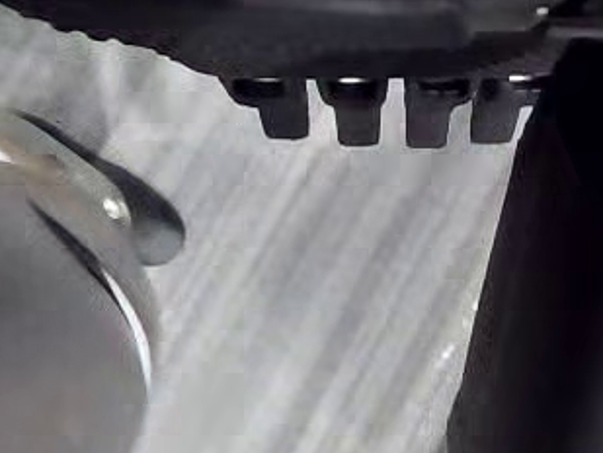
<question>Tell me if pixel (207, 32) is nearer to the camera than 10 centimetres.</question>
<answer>Yes.</answer>
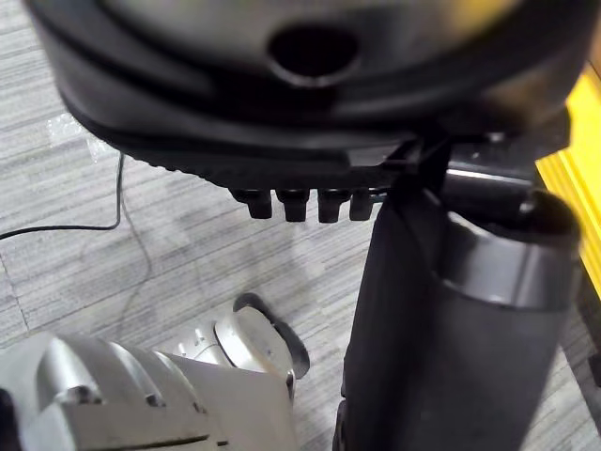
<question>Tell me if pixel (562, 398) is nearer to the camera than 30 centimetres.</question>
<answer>No.</answer>
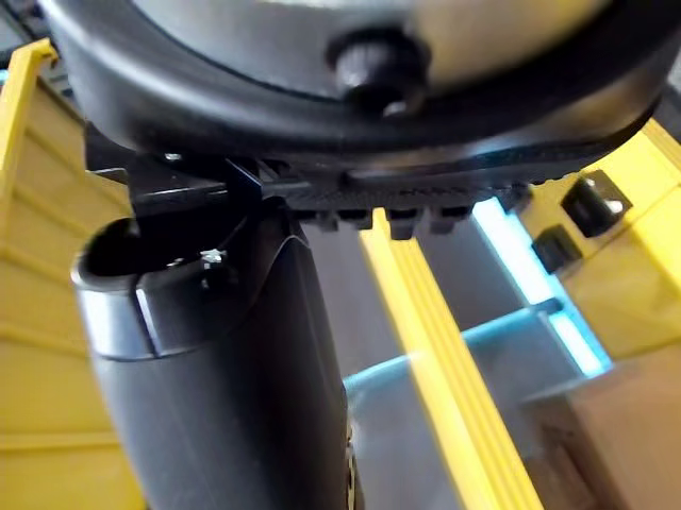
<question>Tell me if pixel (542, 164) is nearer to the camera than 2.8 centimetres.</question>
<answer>No.</answer>
